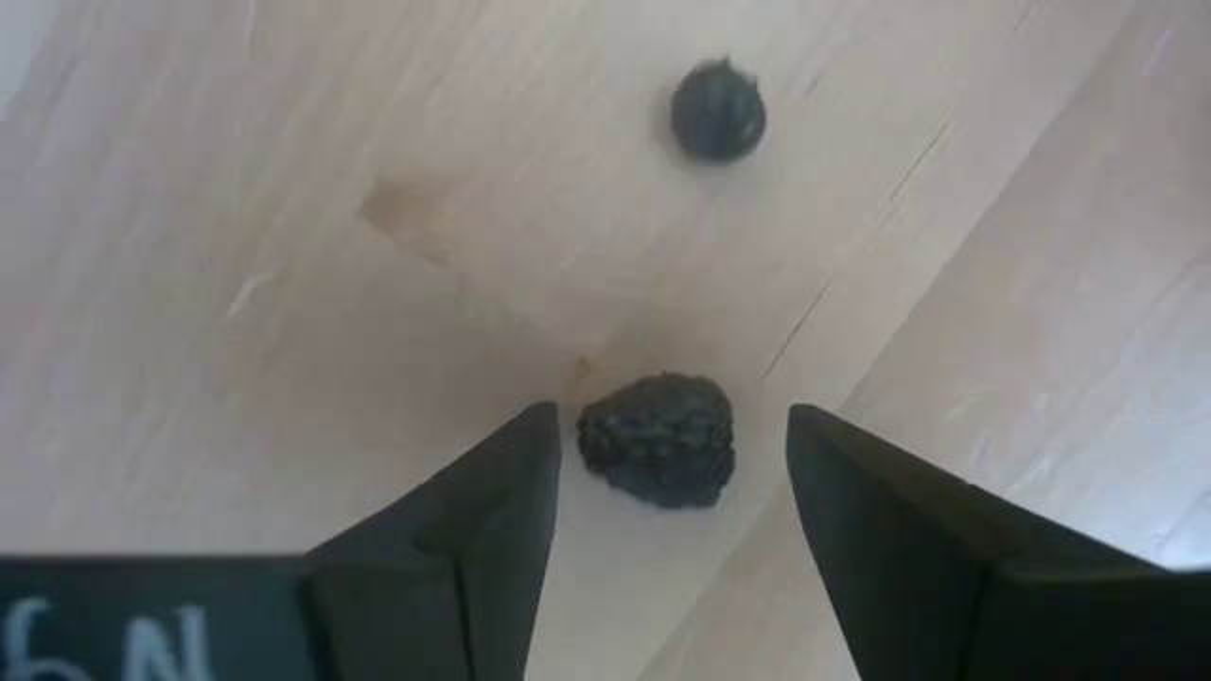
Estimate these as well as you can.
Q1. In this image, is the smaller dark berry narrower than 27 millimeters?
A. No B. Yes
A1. B

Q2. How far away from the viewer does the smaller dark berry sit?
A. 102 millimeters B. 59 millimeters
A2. A

